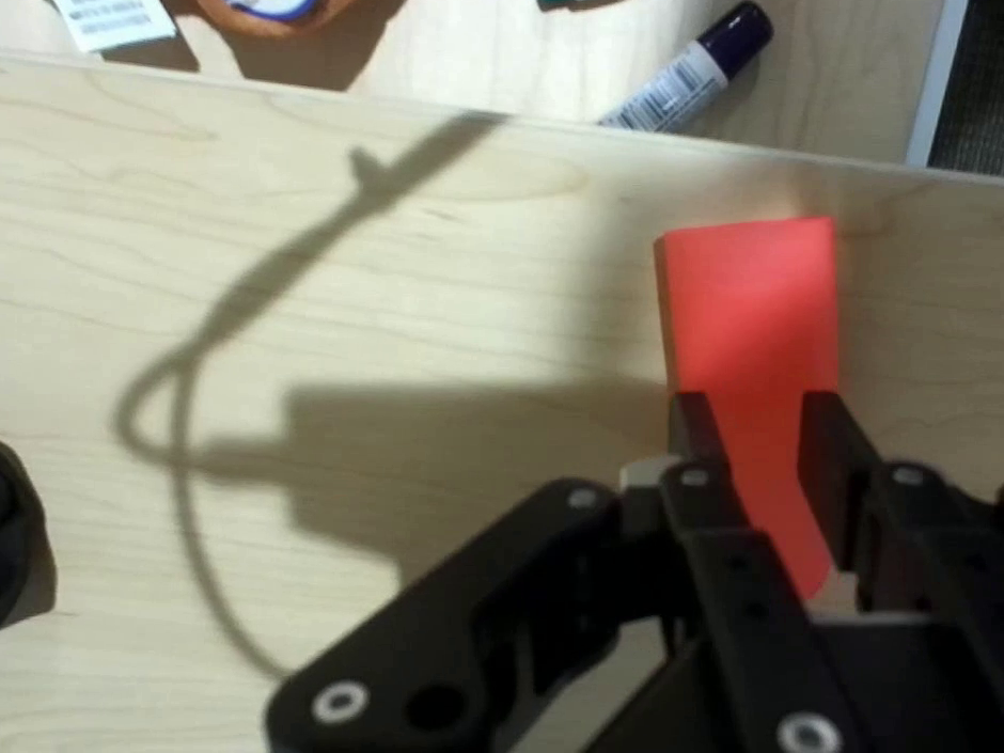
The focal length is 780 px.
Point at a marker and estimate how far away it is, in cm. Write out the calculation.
Pixel: (692, 80)
Endpoints: (674, 58), (712, 102)
Size in the image = sqrt((712 - 674)^2 + (102 - 58)^2) = 58 px
Real size ≈ 1.9 cm
Depth = focal length * real size / size in the image = 780 * 1.9 / 58 = 25.6 cm
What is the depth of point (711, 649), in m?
0.085
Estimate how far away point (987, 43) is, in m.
0.923
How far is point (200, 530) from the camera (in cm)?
23.9
